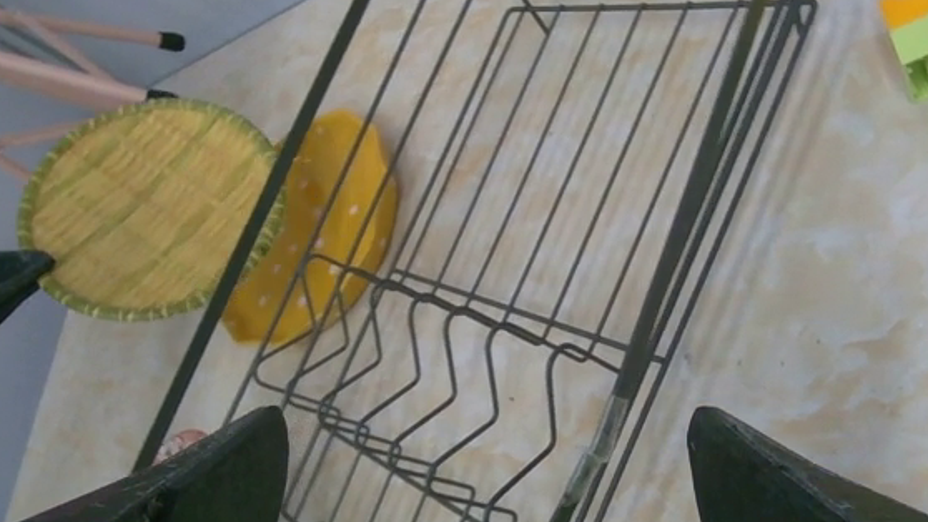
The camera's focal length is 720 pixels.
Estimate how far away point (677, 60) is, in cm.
41.6
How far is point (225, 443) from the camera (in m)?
0.12
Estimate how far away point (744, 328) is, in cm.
34.1
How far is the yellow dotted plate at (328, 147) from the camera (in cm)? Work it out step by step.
Real span ≈ 17.7 cm
Edge pixels: (276, 345), (375, 131)
Span in the image = √((375 − 276)² + (345 − 131)²) = 236 px
Depth = focal length × real span / span in the image = 720 × 17.7 / 236 = 54.0 cm
